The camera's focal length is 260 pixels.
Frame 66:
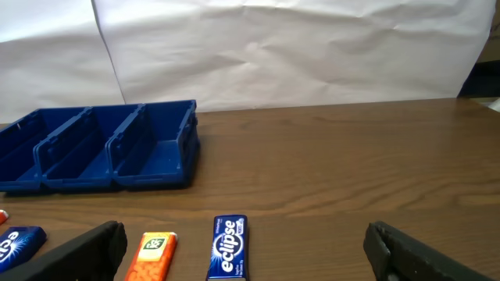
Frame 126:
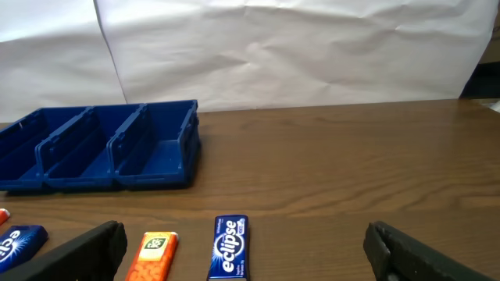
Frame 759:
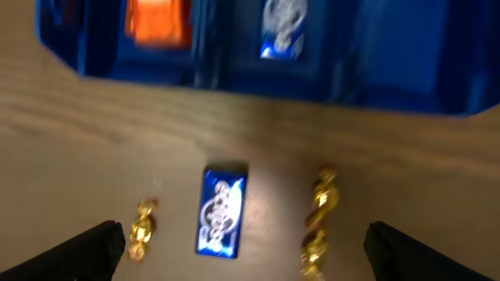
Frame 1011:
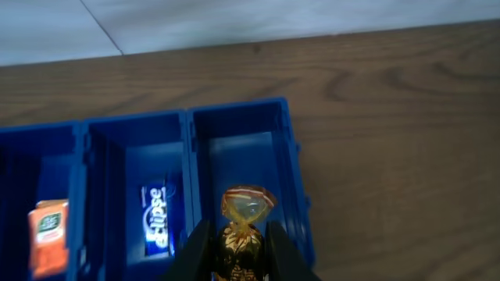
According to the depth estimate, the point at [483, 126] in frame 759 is 23.5 centimeters from the camera.
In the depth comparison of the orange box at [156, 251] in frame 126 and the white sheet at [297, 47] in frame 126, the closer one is the orange box.
